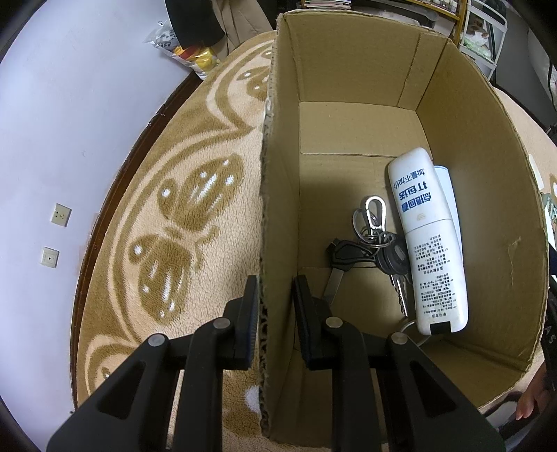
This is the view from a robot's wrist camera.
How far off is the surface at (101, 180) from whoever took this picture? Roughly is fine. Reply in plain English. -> From the viewpoint of this photo, the surface at (101, 180) is 75 centimeters away.
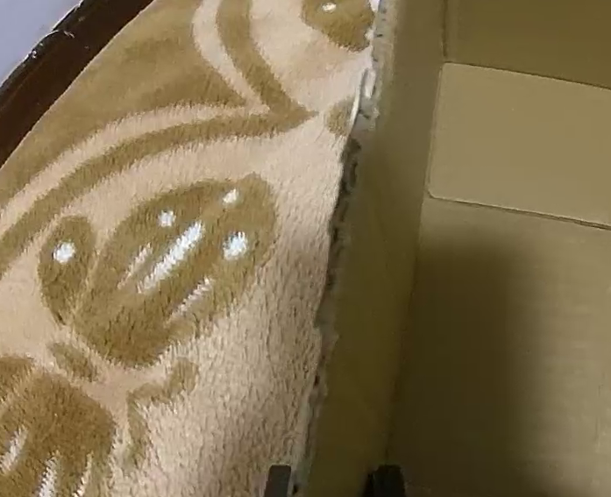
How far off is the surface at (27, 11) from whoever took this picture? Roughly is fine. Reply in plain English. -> From the viewpoint of this photo, the surface at (27, 11) is 90 centimeters away.
